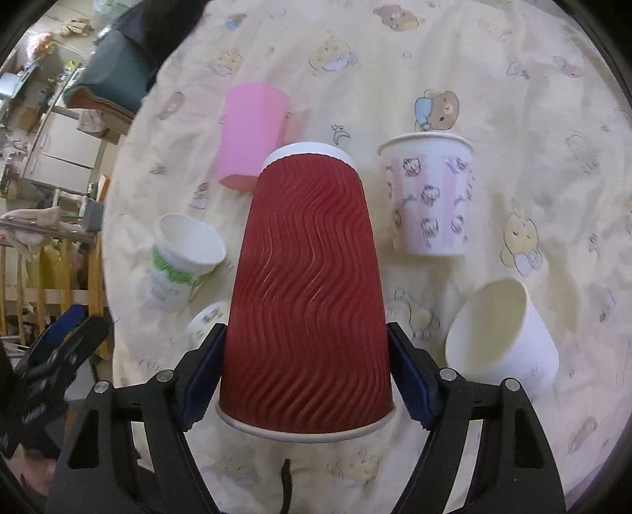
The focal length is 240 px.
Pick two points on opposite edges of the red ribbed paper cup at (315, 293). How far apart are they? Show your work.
Physical span: about 6.1 cm
Endpoints: (235, 282), (382, 303)
Span in the image = sqrt((382 - 235)^2 + (303 - 282)^2) = 148 px
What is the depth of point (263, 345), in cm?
8.0
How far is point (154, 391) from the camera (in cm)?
6.2
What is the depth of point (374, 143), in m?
0.19
